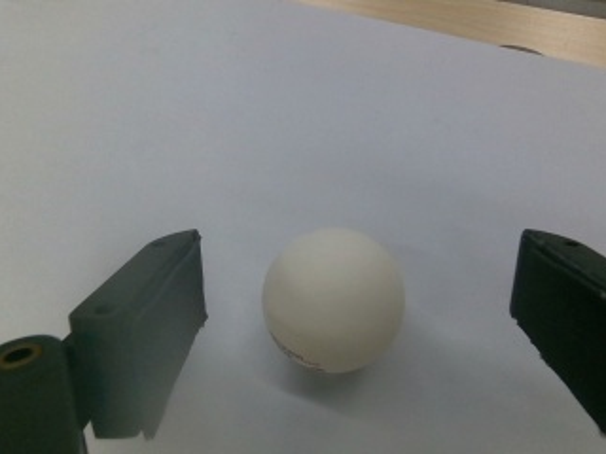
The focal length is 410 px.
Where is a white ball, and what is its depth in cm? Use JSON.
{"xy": [334, 294], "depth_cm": 10.4}
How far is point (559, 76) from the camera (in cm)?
21.8
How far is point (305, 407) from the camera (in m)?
0.12
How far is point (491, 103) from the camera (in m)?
0.20
